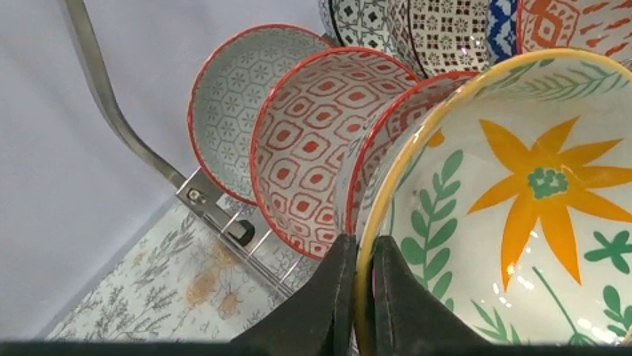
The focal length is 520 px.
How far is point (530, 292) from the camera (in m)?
0.192
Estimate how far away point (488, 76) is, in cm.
14.3
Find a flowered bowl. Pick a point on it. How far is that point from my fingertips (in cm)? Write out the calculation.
Where the fingertips would meet: pixel (364, 245), depth ≈ 14.9 cm
Flowered bowl: pixel (239, 74), depth ≈ 33.8 cm
Forward = object depth − fingertip depth = 33.8 − 14.9 = 18.9 cm
Right of the fingertips ≈ -8.7 cm
Down from the fingertips ≈ -8.9 cm
Total distance = √(forward² + right² + down²) = √(18.9² + (-8.7)² + (-8.9)²) = 22.6 cm
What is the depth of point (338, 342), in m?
0.077
